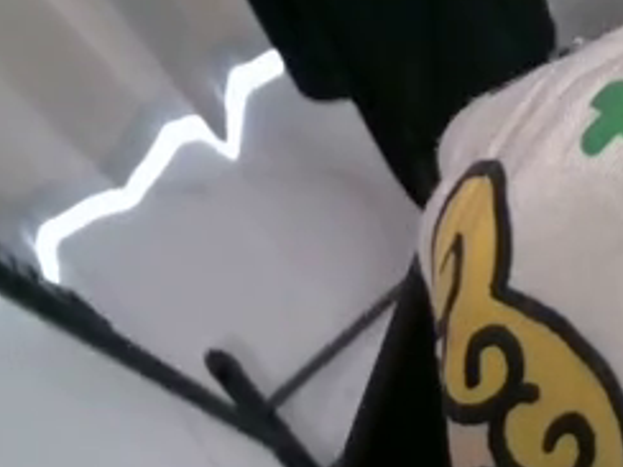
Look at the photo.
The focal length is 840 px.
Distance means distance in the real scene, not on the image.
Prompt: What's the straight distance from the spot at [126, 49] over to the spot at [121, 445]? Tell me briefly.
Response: Roughly 2.0 feet in a straight line.

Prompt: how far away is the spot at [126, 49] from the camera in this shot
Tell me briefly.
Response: Close to 4.5 feet.

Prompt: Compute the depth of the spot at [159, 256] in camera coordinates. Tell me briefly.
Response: 4.7 feet, roughly.

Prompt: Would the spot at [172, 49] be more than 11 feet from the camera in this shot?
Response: nope

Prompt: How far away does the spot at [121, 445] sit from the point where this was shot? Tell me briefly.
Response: Roughly 4.2 feet from the viewpoint.

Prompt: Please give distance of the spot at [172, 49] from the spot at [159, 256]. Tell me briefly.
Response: About 1.1 feet, straight-line.

